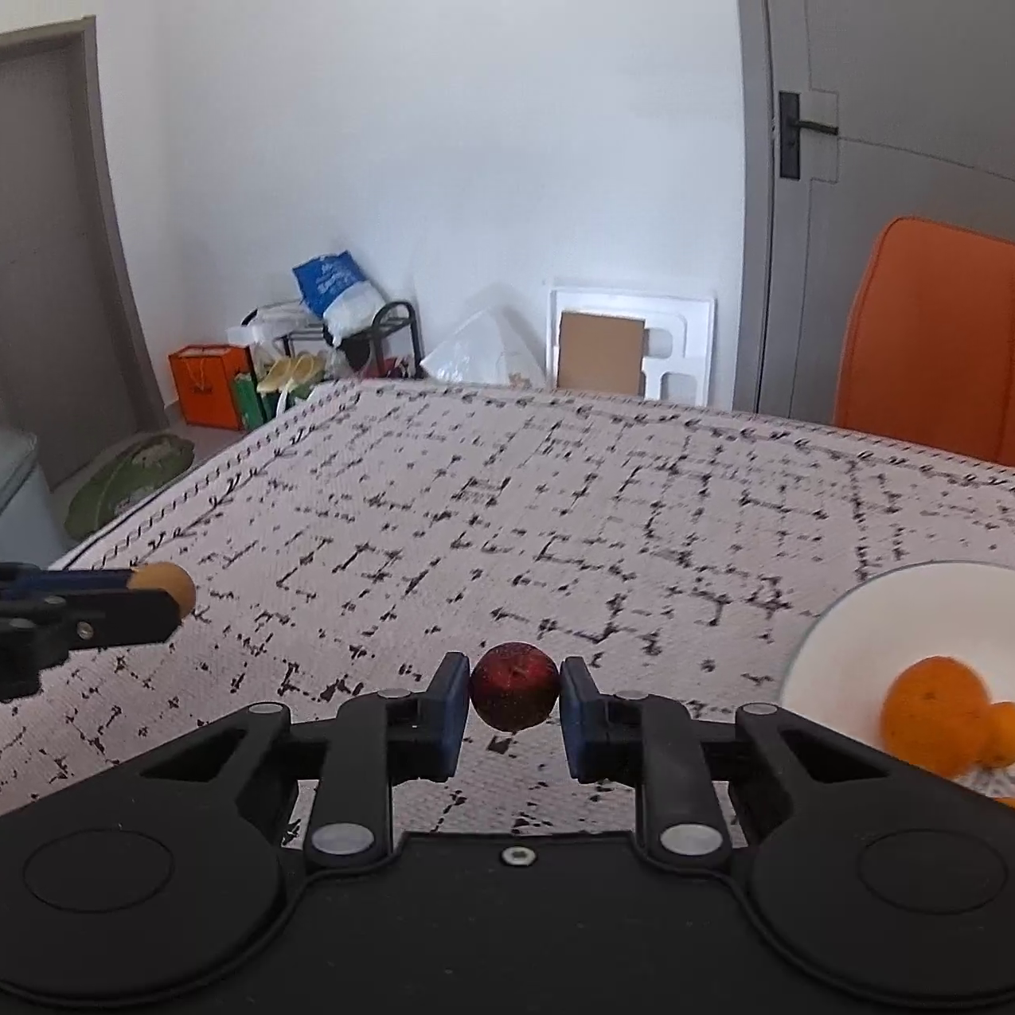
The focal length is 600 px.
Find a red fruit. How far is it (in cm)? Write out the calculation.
Location: (512, 681)
Opposite edges: (514, 643), (514, 731)
Size in the image = 731 - 643 = 88 px
True size ~ 1.9 cm
Depth = focal length * true size / size in the image = 600 * 1.9 / 88 = 13.0 cm
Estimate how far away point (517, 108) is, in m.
1.35
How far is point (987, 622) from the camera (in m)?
0.19
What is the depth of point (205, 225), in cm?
192.5
